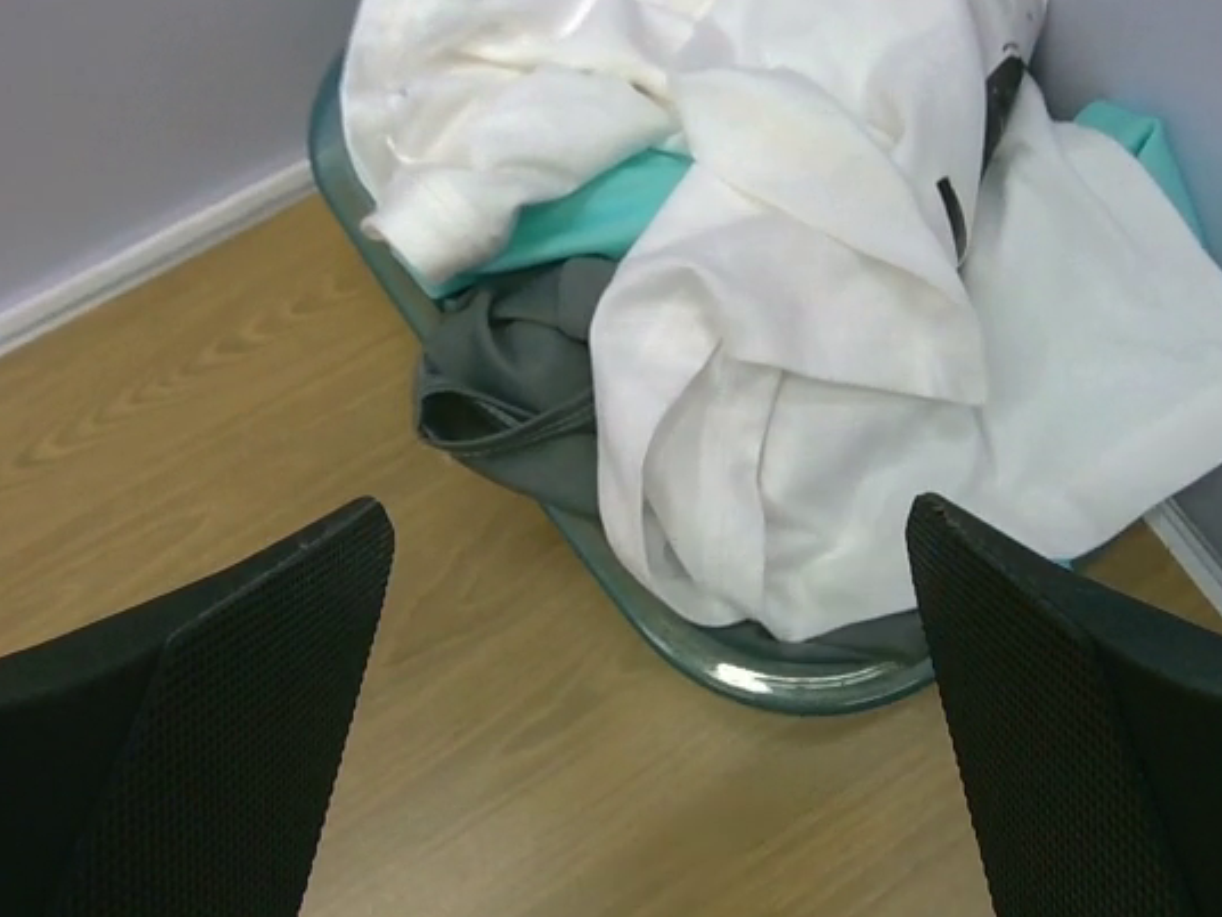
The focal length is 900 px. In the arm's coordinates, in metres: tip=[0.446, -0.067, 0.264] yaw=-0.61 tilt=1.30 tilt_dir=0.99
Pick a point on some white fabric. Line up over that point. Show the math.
White fabric: pixel (767, 19)
Spot straight below the gripper: (703, 660)
Error right in the image ~ 0.033 m
Error up in the image ~ 0.246 m
Image right, in the arm's axes = (cos(yaw), sin(yaw)) = (cos(-0.61), sin(-0.61)) = (0.820, -0.573)
Image up, in the arm's axes = (-sin(yaw), cos(yaw)) = (0.573, 0.820)
Move = error right * image right + error up * image up = 0.033 * (0.820, -0.573) + 0.246 * (0.573, 0.820) = (0.168, 0.183) m
Goal = tip + move = (0.446, -0.067) + (0.168, 0.183) = (0.614, 0.116) m
Length of the move = sqrt(0.168**2 + 0.183**2) = 0.248 m
Lined up before moving (within 0.02 m)? 0.248 >= 0.02, so no
